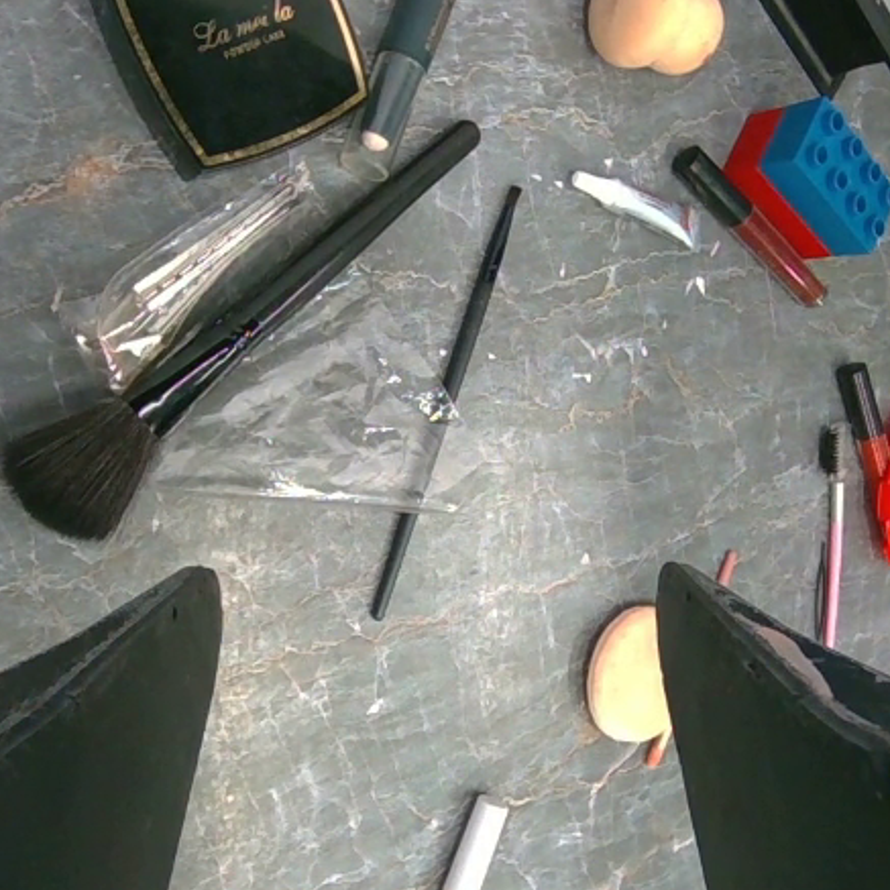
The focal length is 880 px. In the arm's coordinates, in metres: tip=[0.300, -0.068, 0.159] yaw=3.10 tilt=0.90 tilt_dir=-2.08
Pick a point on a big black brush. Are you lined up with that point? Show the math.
Big black brush: at (80, 459)
Where the gripper would land if lowered straight down: (201, 489)
Gap right in the picture ≈ -0.038 m
Gap up in the picture ≈ 0.012 m
Picture right, in the arm's axes = (cos(yaw), sin(yaw)) = (cos(3.10), sin(3.10)) = (-0.999, 0.042)
Picture up, in the arm's axes = (-sin(yaw), cos(yaw)) = (-0.042, -0.999)
Move = gap right * picture right + gap up * picture up = -0.038 * (-0.999, 0.042) + 0.012 * (-0.042, -0.999) = (0.037, -0.014) m
New position = tip + move = (0.300, -0.068) + (0.037, -0.014) = (0.337, -0.082) m
Distance to move = sqrt(0.037^2 + (-0.014)^2) = 0.040 m
Lined up (within 0.02 m)? 0.040 >= 0.02, so no
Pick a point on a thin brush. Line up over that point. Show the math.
Thin brush: at (829, 432)
Where the gripper would land if lowered straight down: (201, 489)
Gap right in the picture ≈ 0.310 m
Gap up in the picture ≈ 0.006 m
Picture right, in the arm's axes = (cos(yaw), sin(yaw)) = (cos(3.10), sin(3.10)) = (-0.999, 0.042)
Picture up, in the arm's axes = (-sin(yaw), cos(yaw)) = (-0.042, -0.999)
Move = gap right * picture right + gap up * picture up = 0.310 * (-0.999, 0.042) + 0.006 * (-0.042, -0.999) = (-0.310, 0.007) m
New position = tip + move = (0.300, -0.068) + (-0.310, 0.007) = (-0.010, -0.061) m
Distance to move = sqrt((-0.310)^2 + 0.007^2) = 0.310 m
Lined up before the move (within 0.02 m)? 0.310 >= 0.02, so no
